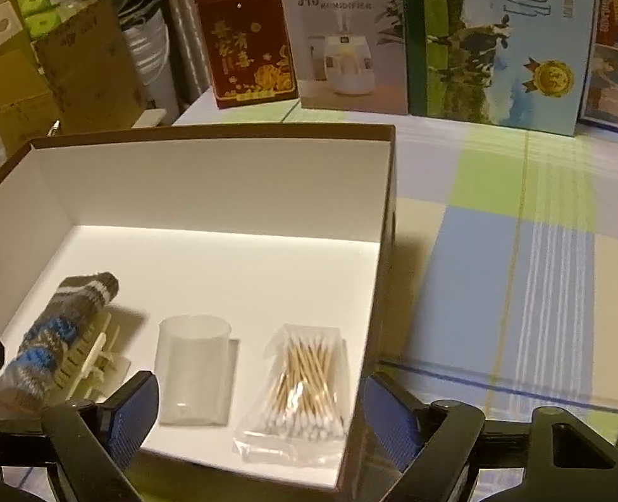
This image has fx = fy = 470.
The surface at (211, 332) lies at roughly 330 mm from the camera.
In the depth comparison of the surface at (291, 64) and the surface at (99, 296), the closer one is the surface at (99, 296).
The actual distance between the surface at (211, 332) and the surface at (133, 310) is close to 93 mm.
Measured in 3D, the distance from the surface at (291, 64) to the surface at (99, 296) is 374 mm.
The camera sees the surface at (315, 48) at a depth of 507 mm.
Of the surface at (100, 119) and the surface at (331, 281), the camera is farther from the surface at (100, 119).
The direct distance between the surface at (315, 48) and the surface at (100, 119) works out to 853 mm.
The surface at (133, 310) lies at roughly 378 mm from the camera.
